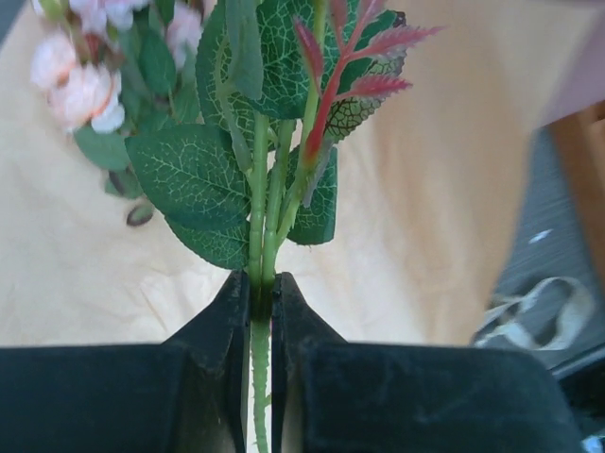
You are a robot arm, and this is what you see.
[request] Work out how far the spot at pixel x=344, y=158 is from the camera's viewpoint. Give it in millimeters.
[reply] ~438 millimeters
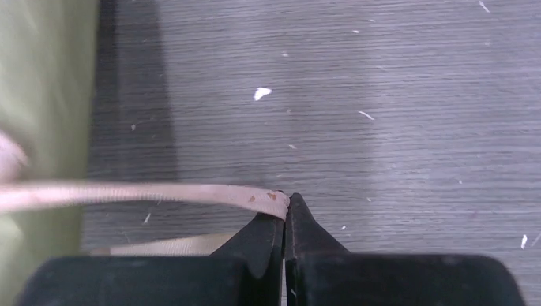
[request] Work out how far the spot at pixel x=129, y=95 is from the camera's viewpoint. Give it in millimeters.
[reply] ~218 millimeters
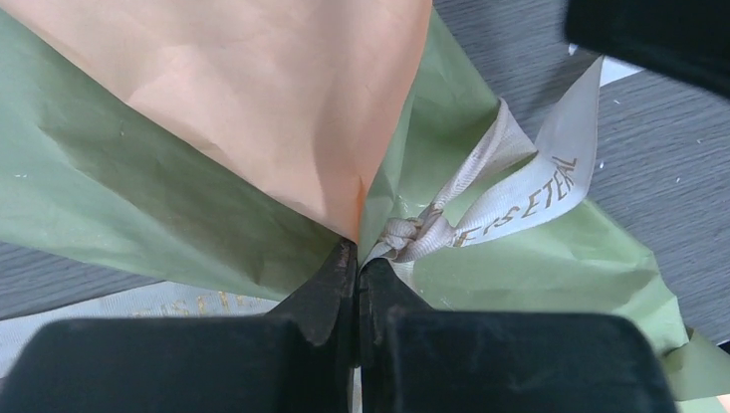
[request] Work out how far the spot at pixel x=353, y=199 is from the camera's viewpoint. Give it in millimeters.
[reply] ~135 millimeters
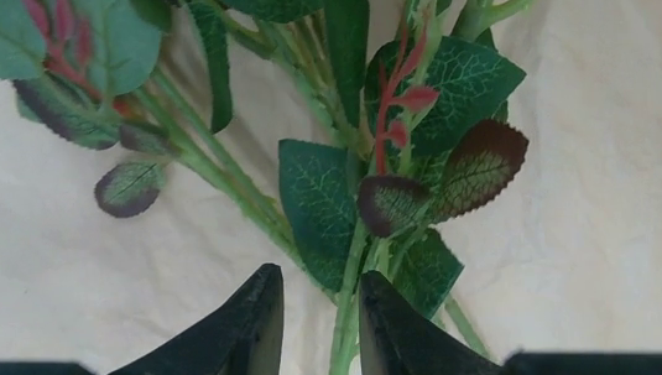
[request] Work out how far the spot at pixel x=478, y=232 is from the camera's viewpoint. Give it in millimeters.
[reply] ~186 millimeters
